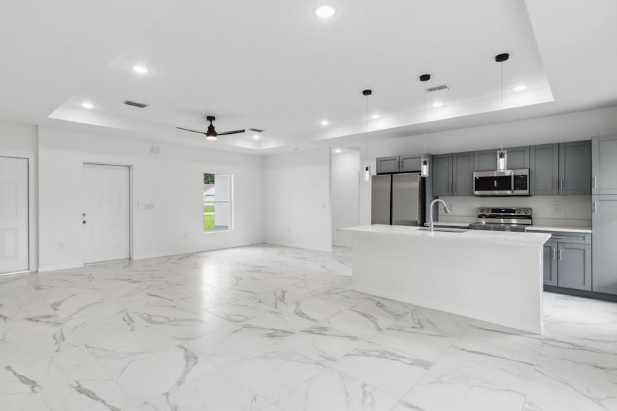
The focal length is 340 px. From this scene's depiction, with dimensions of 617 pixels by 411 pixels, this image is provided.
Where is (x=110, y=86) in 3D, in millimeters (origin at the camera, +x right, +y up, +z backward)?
(-2489, 1498, -4285)

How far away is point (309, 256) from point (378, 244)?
3.08 meters

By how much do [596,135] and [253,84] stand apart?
456 centimetres

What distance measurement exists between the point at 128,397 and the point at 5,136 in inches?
213

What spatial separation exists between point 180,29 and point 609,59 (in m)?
3.69

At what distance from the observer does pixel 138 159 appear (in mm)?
6979

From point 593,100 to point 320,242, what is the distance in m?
5.63

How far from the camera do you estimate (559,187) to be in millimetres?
4700

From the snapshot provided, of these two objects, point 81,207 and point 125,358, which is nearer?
point 125,358

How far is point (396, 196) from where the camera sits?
6.02m

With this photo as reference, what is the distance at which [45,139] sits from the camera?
5.74 meters

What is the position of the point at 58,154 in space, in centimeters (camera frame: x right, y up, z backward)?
(-431, 88, -589)

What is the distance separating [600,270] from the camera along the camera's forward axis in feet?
13.8

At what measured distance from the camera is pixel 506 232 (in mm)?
4030

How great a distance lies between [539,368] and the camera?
253 cm

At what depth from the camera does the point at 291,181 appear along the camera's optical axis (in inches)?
347

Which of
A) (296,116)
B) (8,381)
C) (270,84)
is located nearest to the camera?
(8,381)

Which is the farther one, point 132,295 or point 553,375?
point 132,295

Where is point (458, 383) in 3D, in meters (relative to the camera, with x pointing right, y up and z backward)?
(1.02, -1.21, -2.32)

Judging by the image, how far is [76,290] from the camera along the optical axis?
4620 millimetres

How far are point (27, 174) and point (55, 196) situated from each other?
52cm

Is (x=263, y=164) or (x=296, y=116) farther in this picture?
(x=263, y=164)

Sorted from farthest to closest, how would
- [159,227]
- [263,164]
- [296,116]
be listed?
[263,164] > [159,227] > [296,116]
